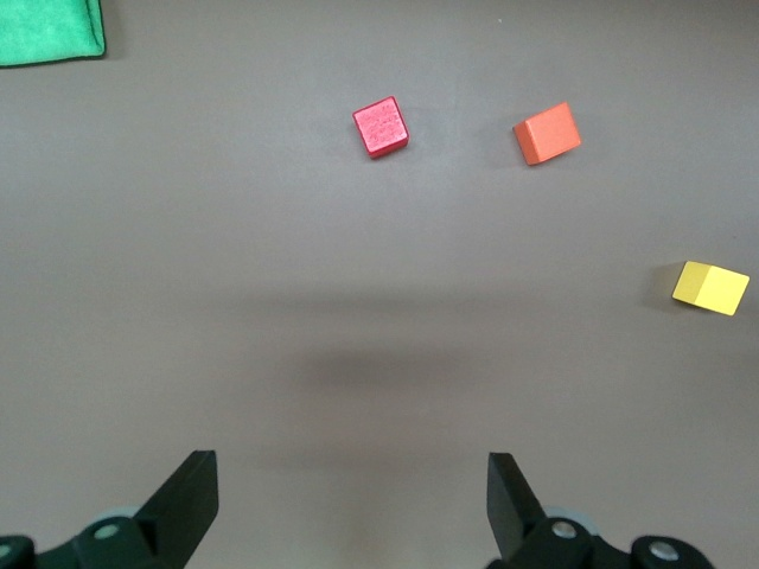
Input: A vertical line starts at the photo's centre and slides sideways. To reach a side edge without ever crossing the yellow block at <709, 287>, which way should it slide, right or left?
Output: left
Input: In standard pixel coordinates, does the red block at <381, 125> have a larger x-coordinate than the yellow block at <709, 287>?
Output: no
